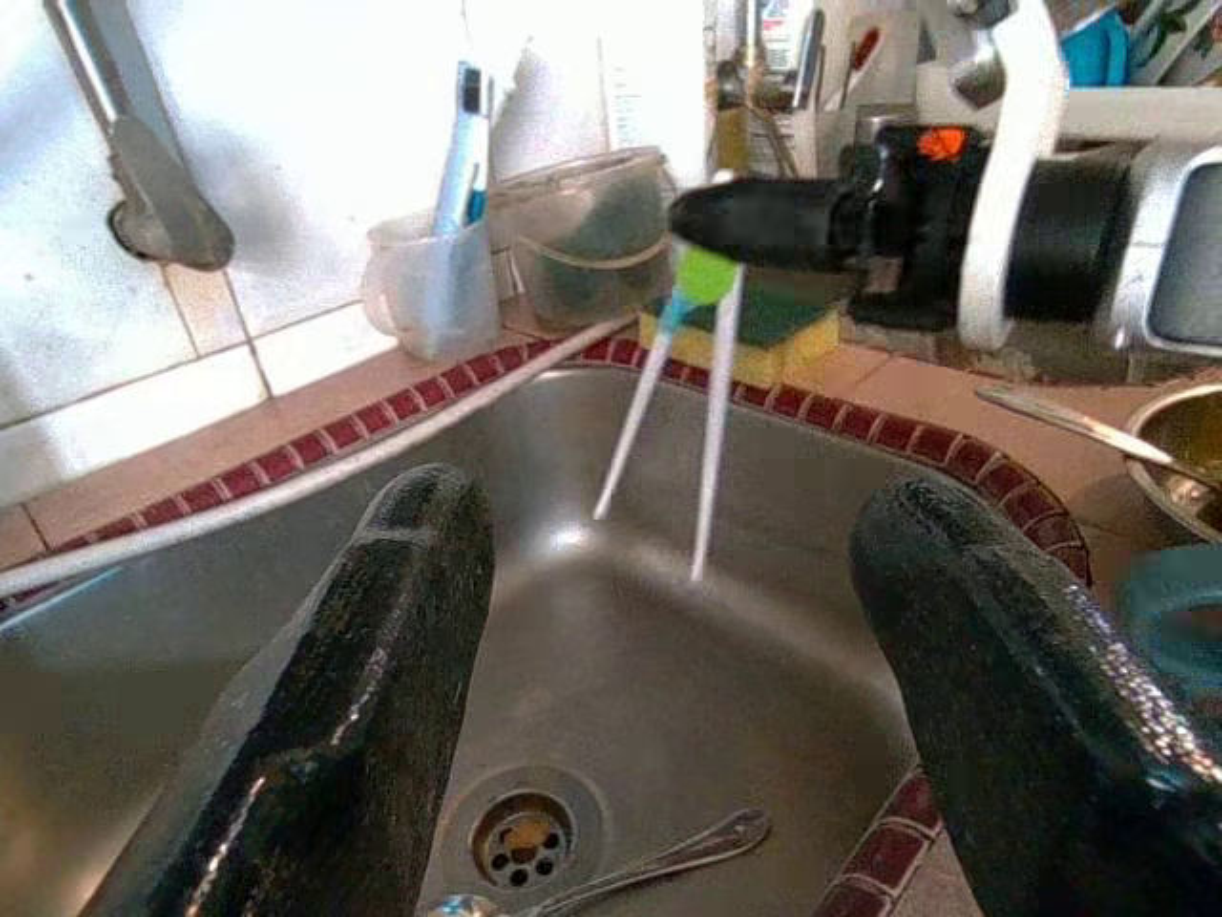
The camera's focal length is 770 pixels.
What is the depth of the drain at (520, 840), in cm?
39.6
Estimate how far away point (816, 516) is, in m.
0.421
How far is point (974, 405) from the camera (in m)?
0.382
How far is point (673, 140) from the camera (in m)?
0.529
